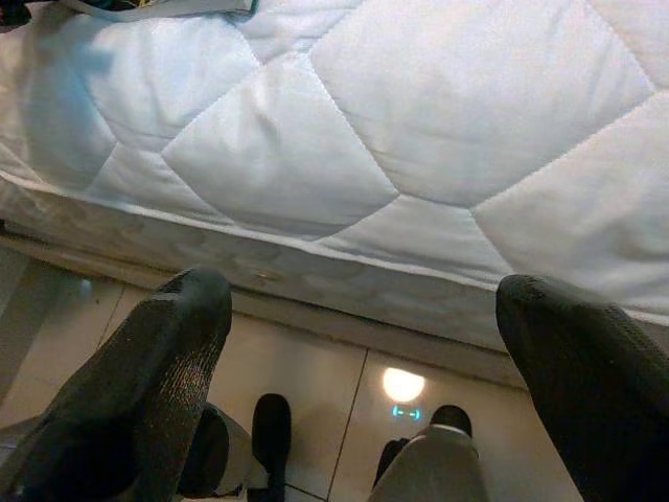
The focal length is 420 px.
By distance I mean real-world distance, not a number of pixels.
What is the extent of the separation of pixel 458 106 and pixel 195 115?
0.479 ft

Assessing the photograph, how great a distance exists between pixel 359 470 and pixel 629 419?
67.9 centimetres

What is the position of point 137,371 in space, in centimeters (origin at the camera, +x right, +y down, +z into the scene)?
(-2.8, 1.7, 6.1)

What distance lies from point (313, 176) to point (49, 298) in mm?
949

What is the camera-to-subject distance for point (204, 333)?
0.082m

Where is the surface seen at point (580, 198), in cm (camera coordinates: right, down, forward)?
(10.7, -2.3, 18.5)

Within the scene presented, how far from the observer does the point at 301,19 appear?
218 millimetres

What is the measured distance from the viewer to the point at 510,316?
3.78 inches

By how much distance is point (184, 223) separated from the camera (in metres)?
0.310

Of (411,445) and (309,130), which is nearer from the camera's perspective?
(309,130)

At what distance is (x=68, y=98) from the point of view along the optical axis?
27.8cm

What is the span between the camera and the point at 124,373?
6.1cm

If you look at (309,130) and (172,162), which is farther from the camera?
(172,162)

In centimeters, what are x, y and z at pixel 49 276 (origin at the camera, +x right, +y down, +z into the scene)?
(-62.0, 5.7, 92.3)

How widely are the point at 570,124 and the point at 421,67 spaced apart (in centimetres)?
6.8

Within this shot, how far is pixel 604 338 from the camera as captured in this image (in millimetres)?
68

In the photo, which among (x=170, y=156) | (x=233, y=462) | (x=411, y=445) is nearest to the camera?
(x=170, y=156)

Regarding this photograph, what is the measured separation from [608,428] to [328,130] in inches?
7.04

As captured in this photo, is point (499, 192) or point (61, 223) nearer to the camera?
point (499, 192)

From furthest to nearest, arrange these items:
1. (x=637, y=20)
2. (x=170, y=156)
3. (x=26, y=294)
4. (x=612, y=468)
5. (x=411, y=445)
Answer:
(x=26, y=294) > (x=411, y=445) > (x=170, y=156) > (x=637, y=20) > (x=612, y=468)

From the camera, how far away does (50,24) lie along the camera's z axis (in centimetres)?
27.5

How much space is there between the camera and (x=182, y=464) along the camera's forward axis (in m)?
0.076

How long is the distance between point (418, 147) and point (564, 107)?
0.063 m
